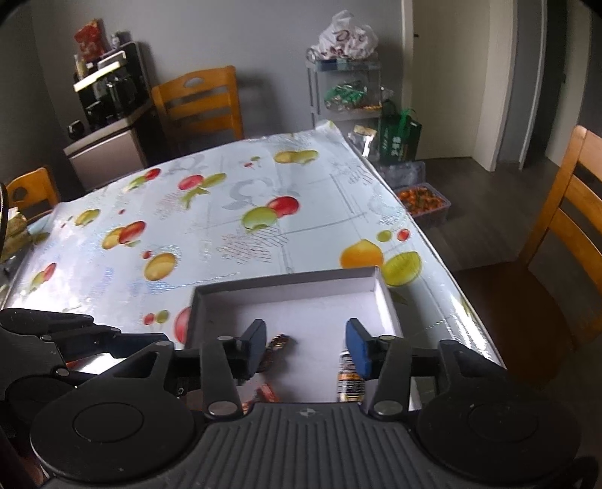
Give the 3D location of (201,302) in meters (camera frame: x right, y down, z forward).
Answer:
(-0.111, 0.047, 0.276)

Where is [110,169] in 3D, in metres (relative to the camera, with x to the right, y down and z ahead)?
(-0.894, -0.404, 0.996)

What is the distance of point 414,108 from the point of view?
1.590 meters

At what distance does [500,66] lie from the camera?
126.5 centimetres

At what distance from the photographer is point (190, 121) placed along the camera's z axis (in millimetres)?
1192

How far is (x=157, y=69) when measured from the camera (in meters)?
1.020

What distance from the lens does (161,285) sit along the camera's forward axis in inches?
13.33

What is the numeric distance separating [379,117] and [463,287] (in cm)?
100.9

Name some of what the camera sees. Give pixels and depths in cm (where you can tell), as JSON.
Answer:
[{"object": "table", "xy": [233, 233], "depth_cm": 39.2}, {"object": "brown wrapper", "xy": [278, 342], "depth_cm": 26.0}, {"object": "shallow white box", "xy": [384, 301], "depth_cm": 26.0}, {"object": "clear shelf cart", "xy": [346, 90]}]

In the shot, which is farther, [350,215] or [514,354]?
[514,354]

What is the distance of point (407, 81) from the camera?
51.05 inches

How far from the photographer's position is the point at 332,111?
4.093 ft

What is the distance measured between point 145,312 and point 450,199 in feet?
5.792

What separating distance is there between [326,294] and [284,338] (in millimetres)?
65

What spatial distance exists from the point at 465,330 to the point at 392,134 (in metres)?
1.363

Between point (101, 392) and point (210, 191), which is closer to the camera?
point (101, 392)

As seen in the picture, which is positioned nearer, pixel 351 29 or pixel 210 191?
pixel 210 191

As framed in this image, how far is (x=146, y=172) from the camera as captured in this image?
1.935ft
